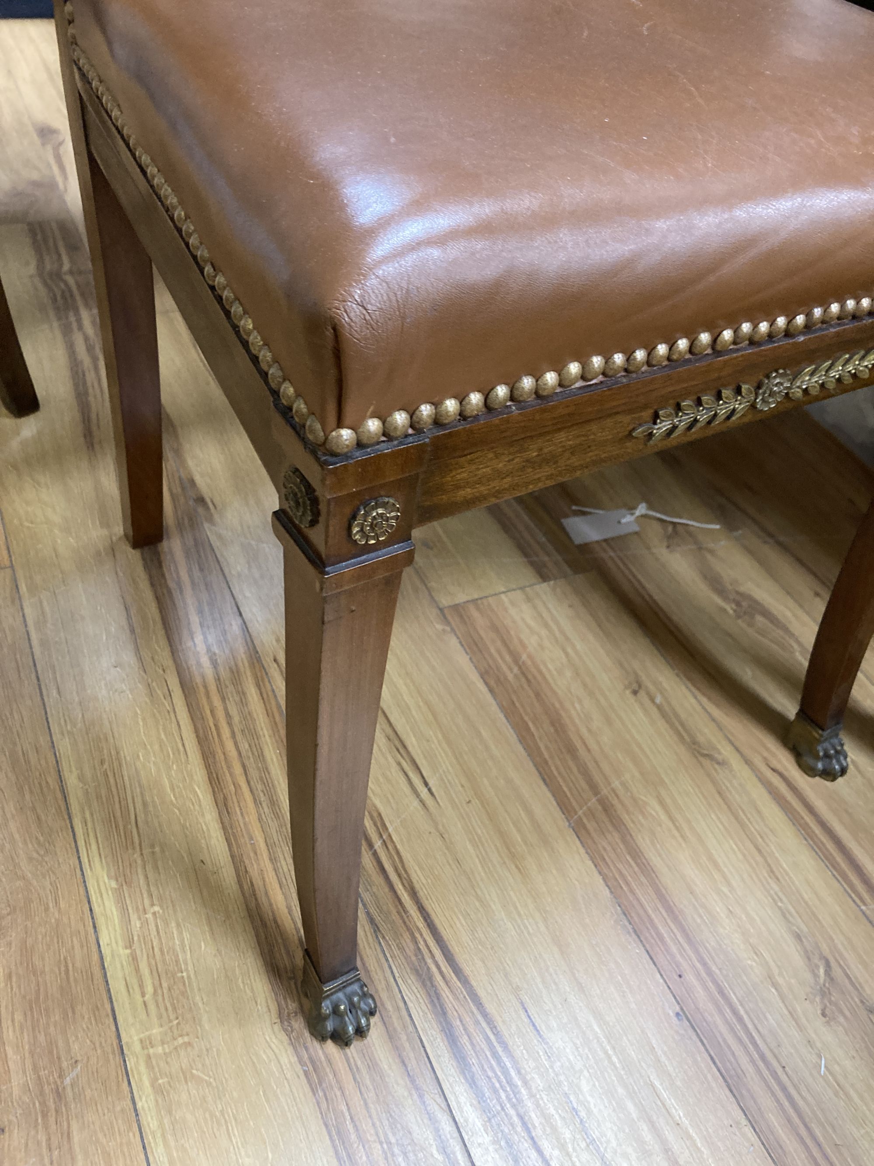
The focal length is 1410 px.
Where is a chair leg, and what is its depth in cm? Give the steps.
Location: (331, 763)
Edge pixels: (331, 1038), (336, 572)
Size in the image = √((336 - 331)² + (1038 - 572)²) = 466 px
True size ≈ 27.8 cm
Depth = focal length × true size / size in the image = 1410 × 27.8 / 466 = 84.1 cm
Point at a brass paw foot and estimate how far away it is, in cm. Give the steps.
Location: (337, 1005)
Edge pixels: (303, 956), (365, 1035)
Size in the image = √((365 - 303)² + (1035 - 956)²) = 100 px
True size ≈ 7.0 cm
Depth = focal length × true size / size in the image = 1410 × 7.0 / 100 = 98.7 cm
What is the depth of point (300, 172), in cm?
73.7
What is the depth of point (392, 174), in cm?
73.7
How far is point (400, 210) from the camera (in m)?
0.722
